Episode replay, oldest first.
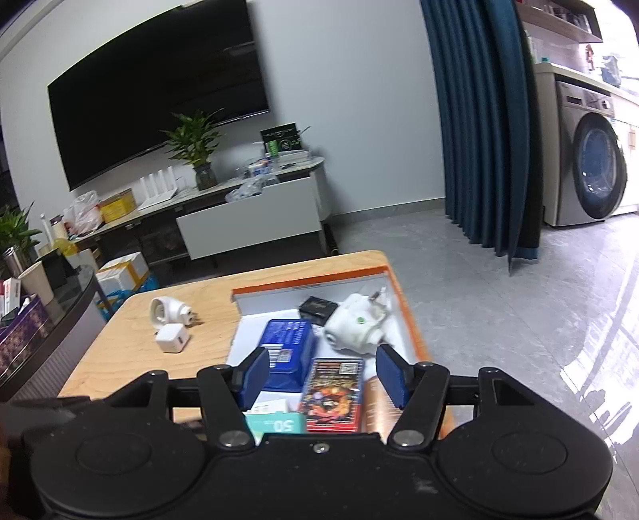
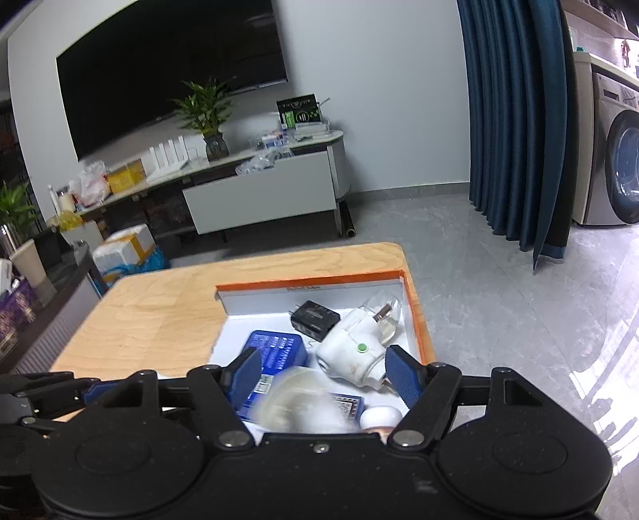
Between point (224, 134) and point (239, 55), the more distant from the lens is point (224, 134).
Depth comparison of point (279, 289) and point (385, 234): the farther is point (385, 234).
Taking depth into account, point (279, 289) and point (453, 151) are 147.0 centimeters apart.
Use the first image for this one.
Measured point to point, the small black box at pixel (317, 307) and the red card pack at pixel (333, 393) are 14.0 centimeters apart.
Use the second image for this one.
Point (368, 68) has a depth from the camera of 116.6 centimeters.
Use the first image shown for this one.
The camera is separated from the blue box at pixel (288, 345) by 32.4 centimeters.
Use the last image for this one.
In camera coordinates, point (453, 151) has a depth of 138.5 centimeters.
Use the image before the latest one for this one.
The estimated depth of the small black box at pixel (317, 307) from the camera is 39.3 centimeters.
